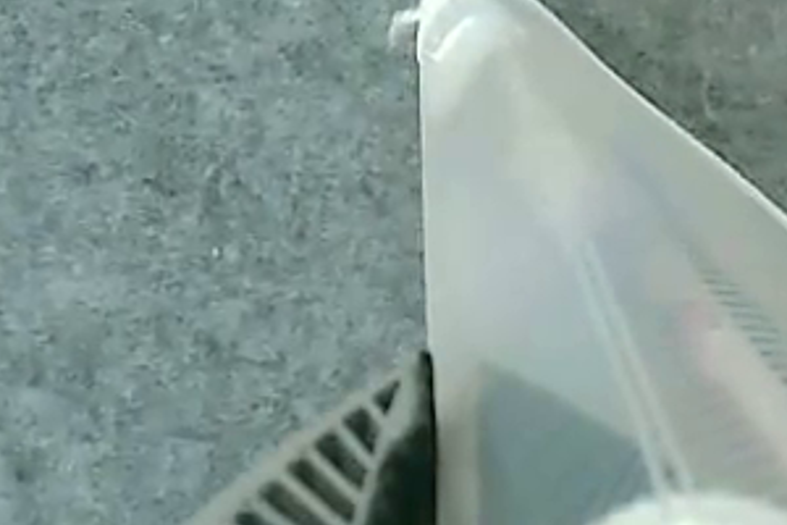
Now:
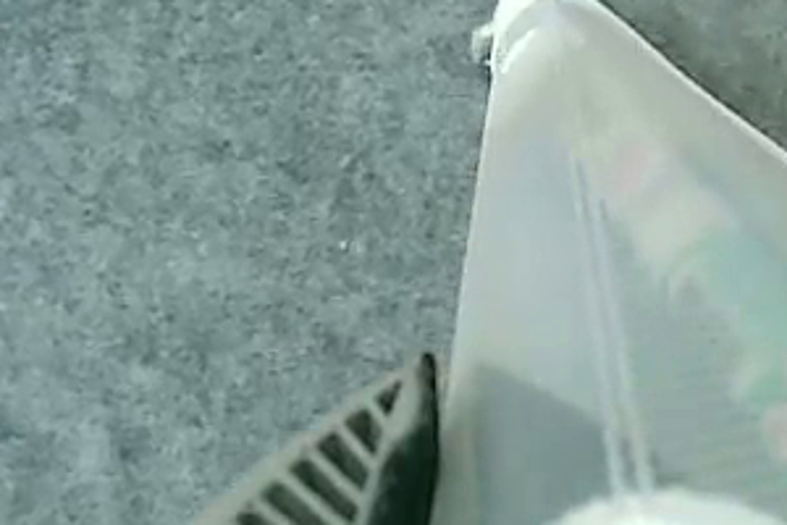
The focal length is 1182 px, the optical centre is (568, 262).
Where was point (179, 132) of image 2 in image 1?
[45, 159]
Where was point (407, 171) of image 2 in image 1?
[271, 176]
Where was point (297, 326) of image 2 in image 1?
[179, 336]
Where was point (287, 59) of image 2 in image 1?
[144, 78]
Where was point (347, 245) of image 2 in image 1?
[220, 252]
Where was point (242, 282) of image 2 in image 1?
[121, 298]
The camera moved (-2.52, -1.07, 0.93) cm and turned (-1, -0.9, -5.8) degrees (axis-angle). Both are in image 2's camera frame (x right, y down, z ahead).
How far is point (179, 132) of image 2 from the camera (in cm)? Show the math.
Same point in image 1: (45, 159)
Lens distortion: small
Corrected for the turn = (45, 159) rotated by (1, 0.9, 5.8) degrees = (80, 88)
Disparity in x = 80 - 179 = -99 px
Pixels from centre = 80 - 568 = -488 px
Depth = (focal length × move right - pixels from centre × move ahead) / disparity = (1182 × (-2.52) - (-488) × 0.93) / (-99) = (-2978.64 - (-453.84)) / (-99) = -2524.8 / (-99) = 25.5 cm
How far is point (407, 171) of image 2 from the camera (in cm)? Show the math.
Same point in image 1: (271, 176)
Lens distortion: small
Corrected for the turn = (271, 176) rotated by (1, 0.9, 5.8) degrees = (301, 127)
Disparity in x = 301 - 407 = -106 px
Pixels from centre = 301 - 568 = -267 px
Depth = (focal length × move right - pixels from centre × move ahead) / disparity = (1182 × (-2.52) - (-267) × 0.93) / (-106) = (-2978.64 - (-248.31)) / (-106) = -2730.33 / (-106) = 25.8 cm
